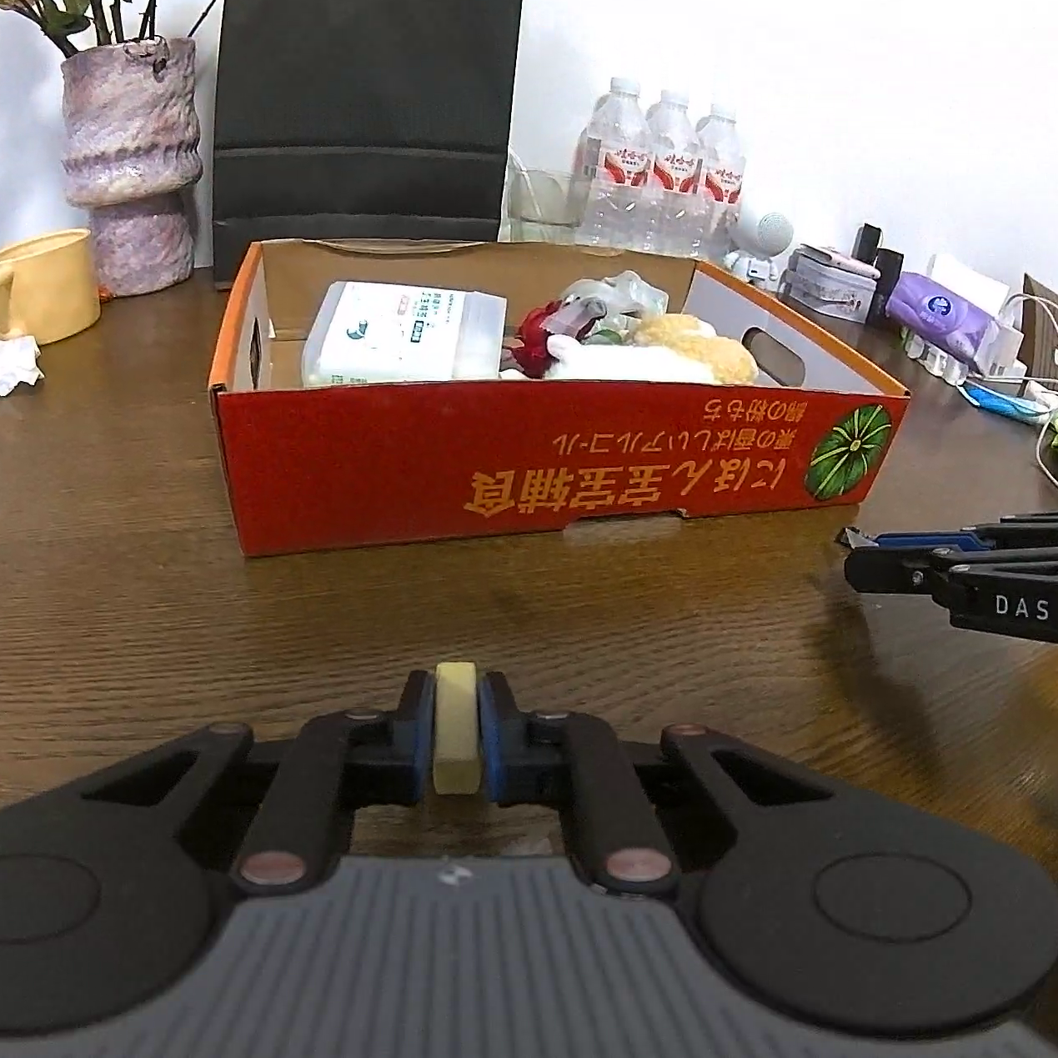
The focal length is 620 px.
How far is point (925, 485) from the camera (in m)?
0.333
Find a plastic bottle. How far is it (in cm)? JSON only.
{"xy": [616, 160], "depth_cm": 54.1}
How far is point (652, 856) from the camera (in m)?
0.060
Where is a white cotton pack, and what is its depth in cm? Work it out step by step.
Location: (370, 333)
Edge pixels: (308, 335), (502, 326)
Size in pixels = √((502 − 308)² + (335 − 326)²) = 194 px
Actual size ≈ 8.5 cm
Depth = focal length × actual size ÷ size in pixels = 620 × 8.5 ÷ 194 = 27.2 cm
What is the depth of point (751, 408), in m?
0.234
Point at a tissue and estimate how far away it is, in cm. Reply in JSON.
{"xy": [4, 363], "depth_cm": 33.2}
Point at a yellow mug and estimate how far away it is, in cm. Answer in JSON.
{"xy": [42, 288], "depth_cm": 36.9}
